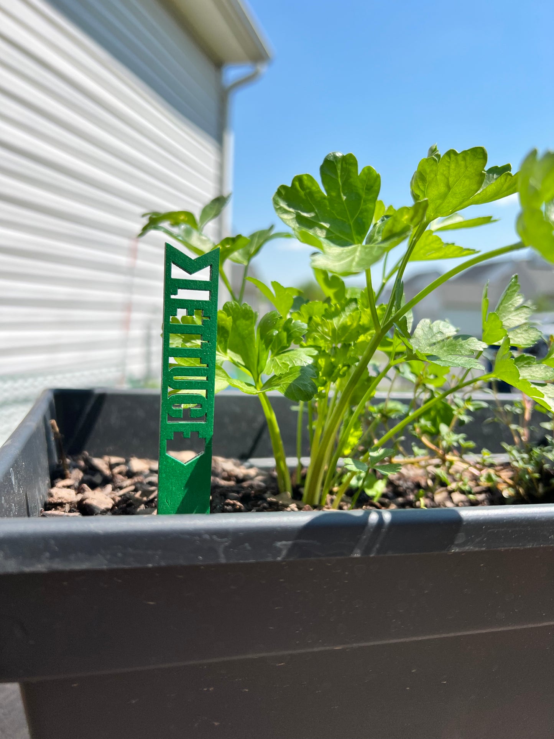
what depth is the serrated green leaf at x=460, y=181 at
In inches, please. Leave out the unit. Answer: 10.8
Guess how far the spot at x=409, y=531 is from the lens. In inches, please. Leave out the unit. Answer: 10.2
distance the serrated green leaf at x=460, y=181 and the green metal garden marker at x=187, y=377
In inches, please. Leave out the unit. Answer: 6.0
distance the spot at x=409, y=531 and the green plant stem at x=351, y=385
In inches, please. Leave out the unit. Answer: 3.4
The spot at x=364, y=223 and the spot at x=360, y=615: distance? In inches, please. Leave out the unit. Answer: 6.8
